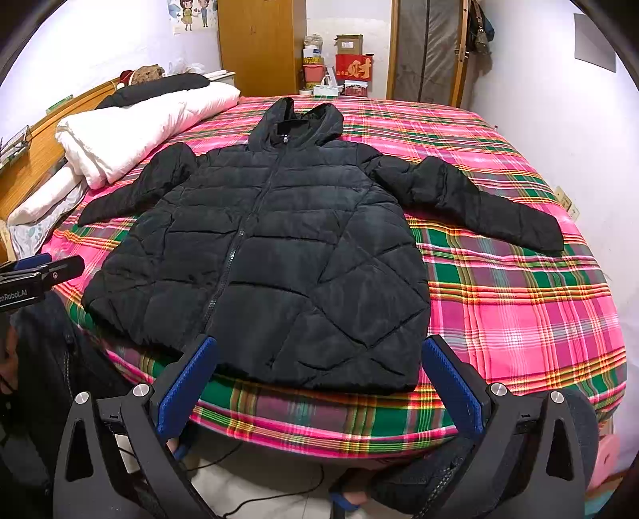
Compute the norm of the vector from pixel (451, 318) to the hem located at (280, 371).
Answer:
about 8.6 in
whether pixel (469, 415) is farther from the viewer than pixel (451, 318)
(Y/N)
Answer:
N
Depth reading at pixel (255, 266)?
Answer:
about 11.7 in
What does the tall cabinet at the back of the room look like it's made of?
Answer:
It looks like it's made of wood or a wood-finish board.
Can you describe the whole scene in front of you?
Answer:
A black quilted jacket is spread out with its sleeves extended on a bed covered by a bright plaid cloth in pink, green and yellow. Bedding is piled along the wooden headboard on the left, and a wooden cabinet and some stacked boxes stand in the background. Black gripper parts with blue pads reach in from the bottom of the view, and someone's legs are partly visible there too.
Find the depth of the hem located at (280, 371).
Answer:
about 8.5 in
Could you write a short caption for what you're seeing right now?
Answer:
A black puffer-style jacket laid flat on a colourful plaid bedspread, with gripper jaws in the foreground.
